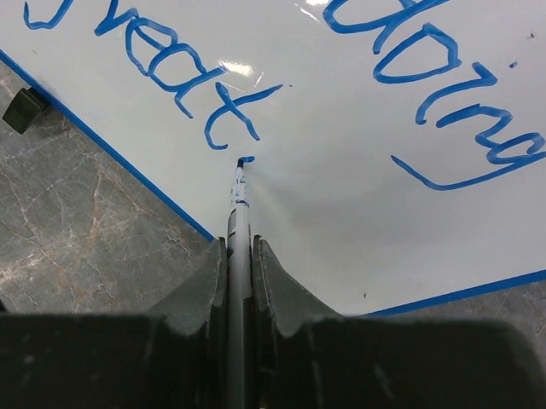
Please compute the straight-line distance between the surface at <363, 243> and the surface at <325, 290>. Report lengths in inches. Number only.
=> 2.0
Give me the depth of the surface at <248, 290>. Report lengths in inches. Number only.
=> 3.7
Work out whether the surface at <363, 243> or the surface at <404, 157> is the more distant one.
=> surface at <363, 243>
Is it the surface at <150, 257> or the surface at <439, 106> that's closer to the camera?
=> surface at <439, 106>
